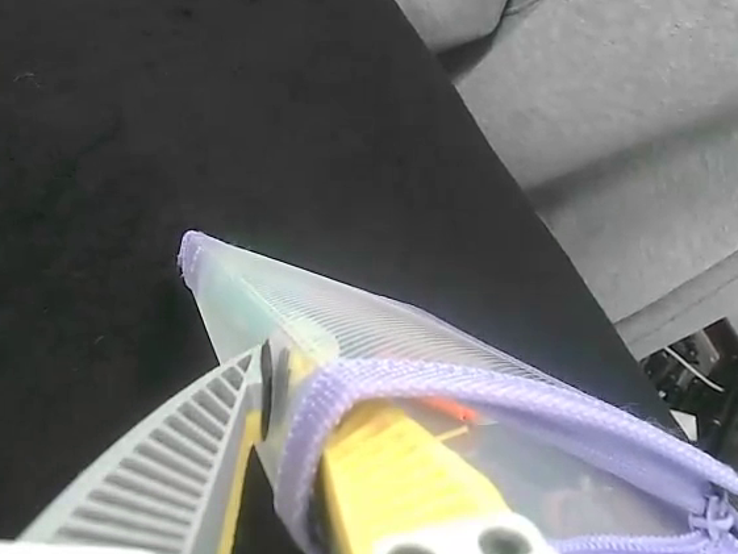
The distance from the camera to pixel <162, 225> is 30.8cm.
From the viewpoint of this photo, pixel <365, 95> is 40.9cm away.
The z-distance from the camera to pixel <540, 253> is 44.9cm.
Pixel <112, 163> appears at a camera distance of 30.4cm.
From pixel <403, 469> to pixel <111, 400> it is 21.7cm.
Along the camera's viewing axis, pixel <111, 400> is 27.1cm out.
Of the pair pixel <403, 469> and pixel <571, 334>, the one farther out is pixel <571, 334>.
